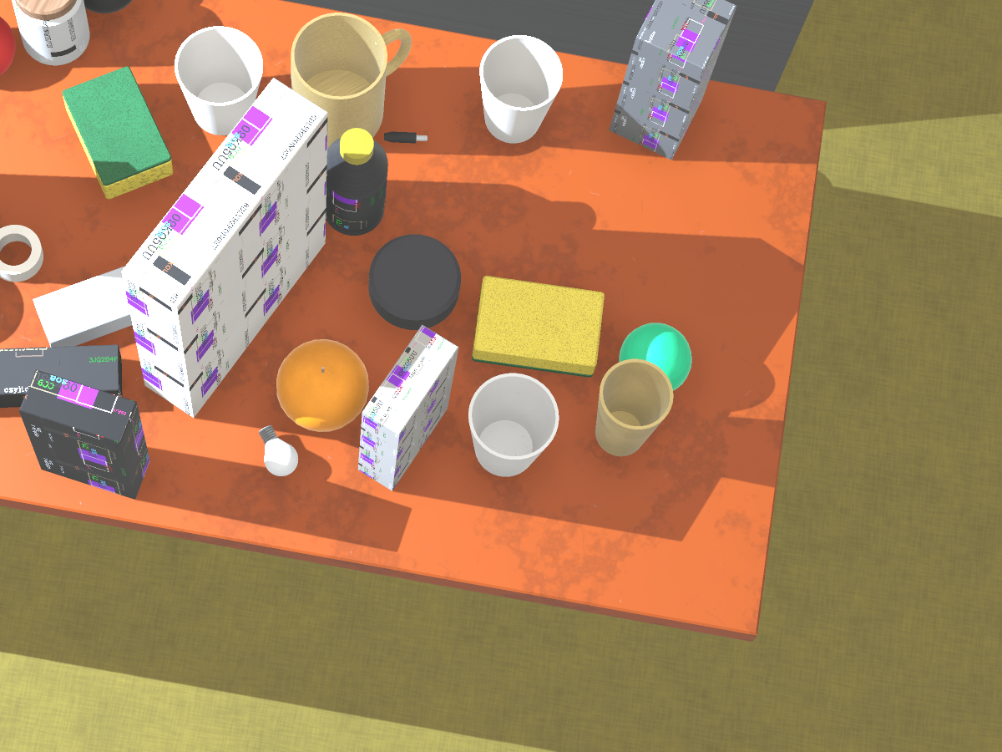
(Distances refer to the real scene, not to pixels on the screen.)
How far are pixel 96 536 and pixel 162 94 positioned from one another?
0.677m

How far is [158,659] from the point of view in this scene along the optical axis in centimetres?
263.5

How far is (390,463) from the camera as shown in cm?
201.5

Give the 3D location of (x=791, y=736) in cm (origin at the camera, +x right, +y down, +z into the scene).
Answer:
(33.7, 41.7, 266.5)

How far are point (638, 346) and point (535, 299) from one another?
0.108m

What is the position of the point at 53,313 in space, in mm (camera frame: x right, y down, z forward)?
(-405, -56, 2086)

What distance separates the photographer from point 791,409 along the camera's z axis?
2.796 meters

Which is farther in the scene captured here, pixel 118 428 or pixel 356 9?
pixel 356 9

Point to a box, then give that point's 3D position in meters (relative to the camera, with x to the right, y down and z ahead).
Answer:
(84, 310), at (-0.378, -0.059, 2.089)

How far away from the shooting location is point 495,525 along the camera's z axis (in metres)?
2.086

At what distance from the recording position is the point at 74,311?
2088mm

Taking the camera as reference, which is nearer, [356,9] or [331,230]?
[331,230]

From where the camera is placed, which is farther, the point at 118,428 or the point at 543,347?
the point at 543,347

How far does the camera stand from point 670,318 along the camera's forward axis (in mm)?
2165

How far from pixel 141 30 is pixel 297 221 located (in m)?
0.329

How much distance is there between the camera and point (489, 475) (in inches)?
82.70

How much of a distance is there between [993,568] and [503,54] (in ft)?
3.244

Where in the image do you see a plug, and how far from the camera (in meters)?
(403, 137), 2.192 meters

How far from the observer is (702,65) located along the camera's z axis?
6.672 ft
